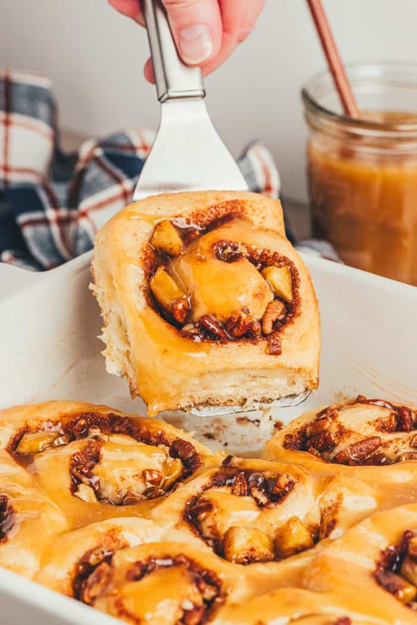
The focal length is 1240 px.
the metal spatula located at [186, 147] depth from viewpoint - 528 mm.
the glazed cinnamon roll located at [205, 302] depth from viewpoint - 468 mm.
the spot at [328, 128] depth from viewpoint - 619 mm.
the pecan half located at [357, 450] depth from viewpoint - 465 mm.
